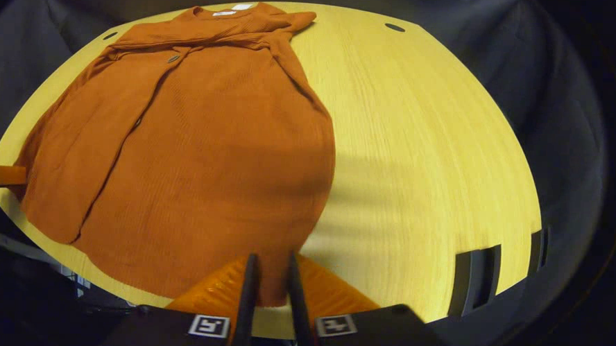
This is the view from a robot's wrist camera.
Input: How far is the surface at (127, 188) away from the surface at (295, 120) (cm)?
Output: 17.0
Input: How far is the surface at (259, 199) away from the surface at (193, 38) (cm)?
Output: 30.4
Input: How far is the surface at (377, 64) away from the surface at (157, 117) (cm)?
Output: 30.8
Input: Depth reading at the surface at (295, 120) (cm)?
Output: 20.4
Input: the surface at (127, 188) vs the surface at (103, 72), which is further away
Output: surface at (103, 72)
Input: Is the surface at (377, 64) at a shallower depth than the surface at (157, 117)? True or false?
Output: False
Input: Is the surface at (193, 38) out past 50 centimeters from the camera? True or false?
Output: False
